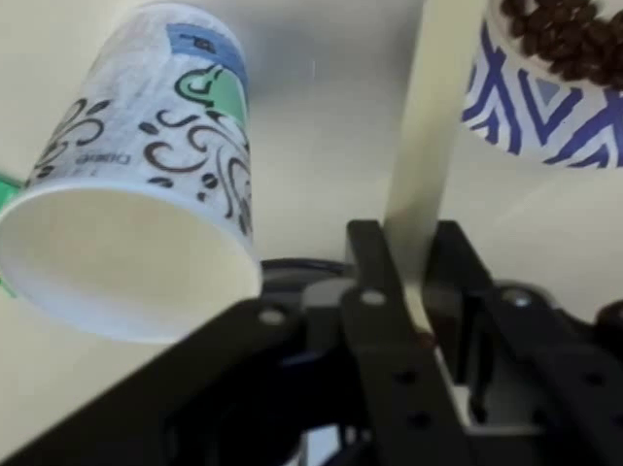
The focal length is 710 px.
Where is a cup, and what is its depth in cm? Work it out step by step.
Position in the image: (122, 250)
Opposite edges: (81, 328), (244, 68)
Apparent size = √((244 − 81)² + (328 − 68)²) = 307 px
True size ≈ 11.9 cm
Distance from the camera = focal length × true size ÷ apparent size = 710 × 11.9 ÷ 307 = 27.5 cm
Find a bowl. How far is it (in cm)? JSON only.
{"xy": [575, 124], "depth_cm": 29.0}
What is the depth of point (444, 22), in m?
0.14
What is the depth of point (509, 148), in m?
0.28
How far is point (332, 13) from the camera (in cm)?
28.7
